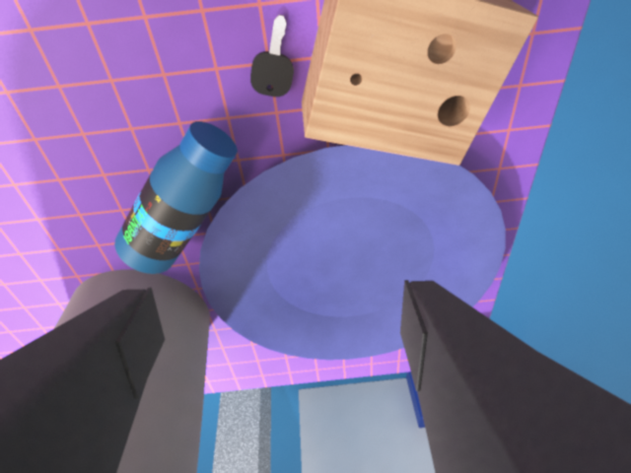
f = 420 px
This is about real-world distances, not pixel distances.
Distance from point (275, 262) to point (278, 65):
15.5 centimeters
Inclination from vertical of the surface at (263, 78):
90 deg
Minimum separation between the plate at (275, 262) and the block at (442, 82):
0.7 centimeters
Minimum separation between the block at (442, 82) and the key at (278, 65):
0.8 centimeters
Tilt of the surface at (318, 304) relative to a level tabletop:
0 deg
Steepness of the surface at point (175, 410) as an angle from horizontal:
88 deg
